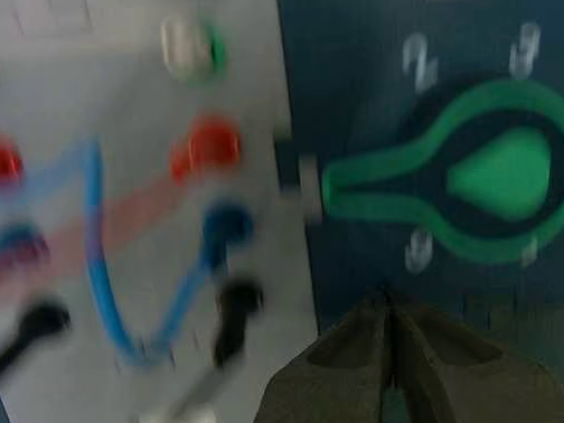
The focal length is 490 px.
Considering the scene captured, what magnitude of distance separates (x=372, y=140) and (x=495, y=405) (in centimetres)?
8.2

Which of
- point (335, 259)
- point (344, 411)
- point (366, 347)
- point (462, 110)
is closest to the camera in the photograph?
point (344, 411)

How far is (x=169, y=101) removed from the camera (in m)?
0.136

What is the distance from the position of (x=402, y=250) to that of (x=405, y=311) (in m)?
0.033

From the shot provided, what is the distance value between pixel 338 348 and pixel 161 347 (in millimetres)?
81

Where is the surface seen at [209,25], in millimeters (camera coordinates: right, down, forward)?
(-18, -48, 129)

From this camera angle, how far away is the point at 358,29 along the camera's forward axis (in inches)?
4.97

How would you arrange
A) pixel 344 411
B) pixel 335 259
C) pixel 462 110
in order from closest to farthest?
pixel 344 411
pixel 462 110
pixel 335 259

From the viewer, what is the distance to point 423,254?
144mm

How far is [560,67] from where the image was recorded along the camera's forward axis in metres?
0.123

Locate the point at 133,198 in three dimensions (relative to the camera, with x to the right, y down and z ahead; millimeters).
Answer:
(-41, -3, 145)

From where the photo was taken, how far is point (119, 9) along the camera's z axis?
13.0 cm

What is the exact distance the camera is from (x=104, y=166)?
143mm

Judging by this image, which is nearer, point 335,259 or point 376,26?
point 376,26

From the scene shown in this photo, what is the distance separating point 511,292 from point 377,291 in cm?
4.8

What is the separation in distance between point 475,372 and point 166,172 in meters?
0.098

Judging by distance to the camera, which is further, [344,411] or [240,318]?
[240,318]

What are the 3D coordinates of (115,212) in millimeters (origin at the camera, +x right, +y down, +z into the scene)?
(-46, 0, 147)

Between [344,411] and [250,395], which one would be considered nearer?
[344,411]

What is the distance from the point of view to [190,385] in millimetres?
162

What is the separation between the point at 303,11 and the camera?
0.126 metres

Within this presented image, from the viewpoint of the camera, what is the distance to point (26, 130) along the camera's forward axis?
14.1 cm

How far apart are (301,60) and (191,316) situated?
0.273ft
